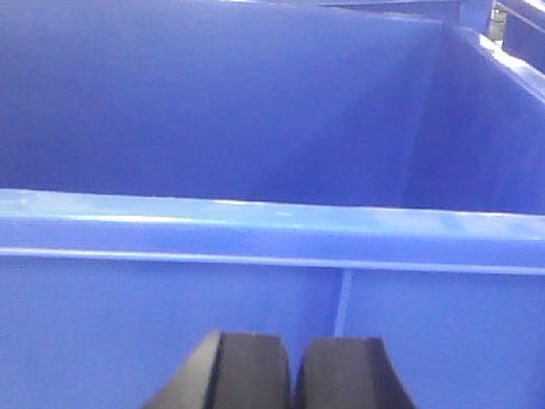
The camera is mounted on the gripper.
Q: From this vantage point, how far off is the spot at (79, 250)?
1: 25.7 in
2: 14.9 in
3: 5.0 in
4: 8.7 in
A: 4: 8.7 in
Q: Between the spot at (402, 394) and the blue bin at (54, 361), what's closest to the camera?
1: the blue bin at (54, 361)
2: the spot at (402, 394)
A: 2: the spot at (402, 394)
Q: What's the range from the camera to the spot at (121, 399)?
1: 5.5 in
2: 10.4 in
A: 2: 10.4 in
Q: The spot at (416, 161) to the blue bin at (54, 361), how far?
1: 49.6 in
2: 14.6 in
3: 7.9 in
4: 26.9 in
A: 2: 14.6 in
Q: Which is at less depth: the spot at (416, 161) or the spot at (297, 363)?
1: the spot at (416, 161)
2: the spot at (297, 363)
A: 2: the spot at (297, 363)
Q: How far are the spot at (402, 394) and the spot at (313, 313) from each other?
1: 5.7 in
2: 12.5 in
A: 1: 5.7 in
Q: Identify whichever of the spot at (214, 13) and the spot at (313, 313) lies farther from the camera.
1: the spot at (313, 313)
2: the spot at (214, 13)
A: 2: the spot at (214, 13)
